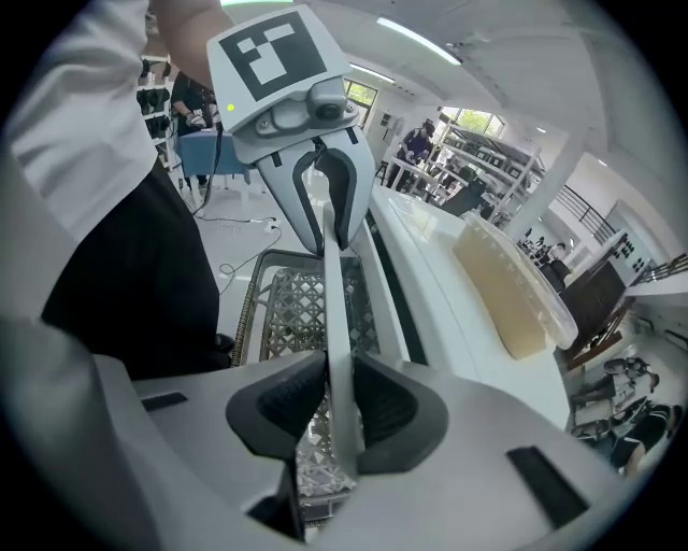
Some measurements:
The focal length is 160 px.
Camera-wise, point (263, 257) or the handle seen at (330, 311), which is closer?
The handle seen at (330, 311)

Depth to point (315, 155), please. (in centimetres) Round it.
12 centimetres

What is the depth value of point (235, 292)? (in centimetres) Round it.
107 centimetres

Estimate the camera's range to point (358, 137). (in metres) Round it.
0.12 metres

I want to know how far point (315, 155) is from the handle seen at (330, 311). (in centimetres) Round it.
13 centimetres

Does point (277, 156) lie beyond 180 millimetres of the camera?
No

